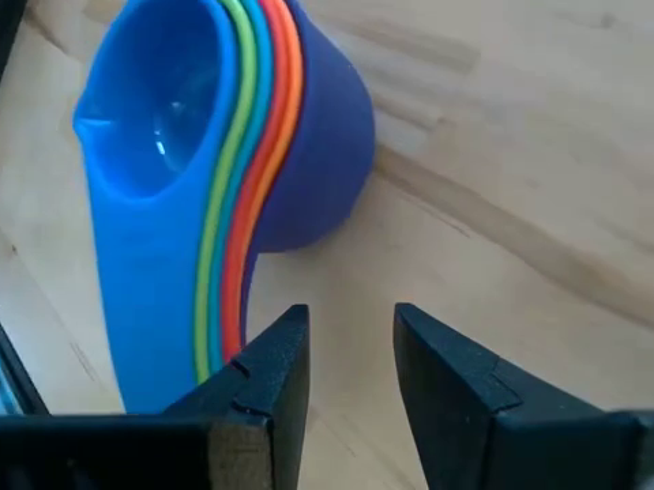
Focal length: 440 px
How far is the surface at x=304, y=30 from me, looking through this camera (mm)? approximately 109 mm
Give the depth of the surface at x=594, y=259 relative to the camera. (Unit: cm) approximately 12.1 cm
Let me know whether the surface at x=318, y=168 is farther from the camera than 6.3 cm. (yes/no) yes
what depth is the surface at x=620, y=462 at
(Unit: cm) approximately 4.0 cm
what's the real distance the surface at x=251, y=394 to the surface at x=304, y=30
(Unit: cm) approximately 8.8 cm
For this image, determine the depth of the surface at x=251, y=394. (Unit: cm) approximately 6.2 cm
